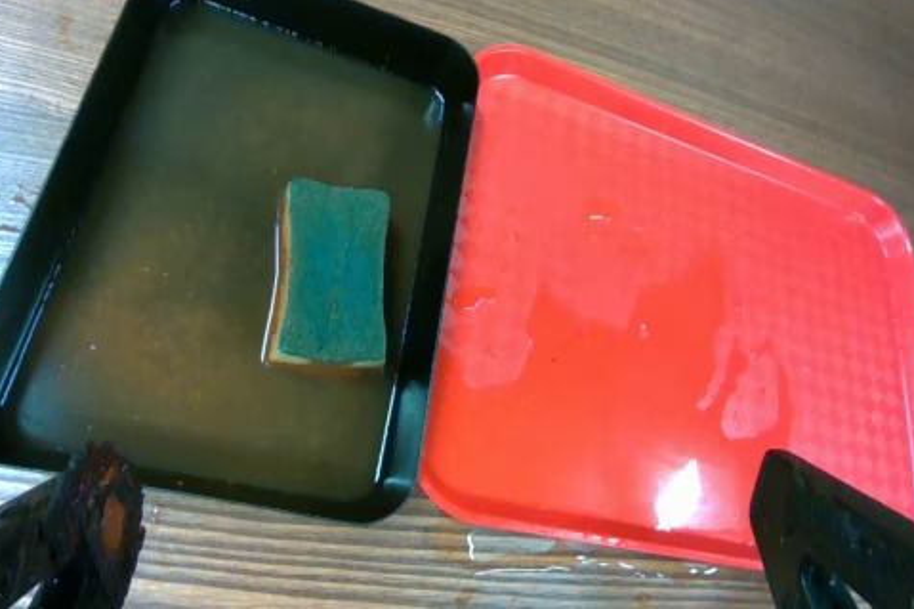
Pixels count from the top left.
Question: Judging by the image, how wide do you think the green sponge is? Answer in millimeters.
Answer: 51 millimeters.

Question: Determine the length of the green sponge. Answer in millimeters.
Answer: 91 millimeters.

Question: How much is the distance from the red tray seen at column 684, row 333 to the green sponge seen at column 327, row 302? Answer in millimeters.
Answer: 242 millimeters.

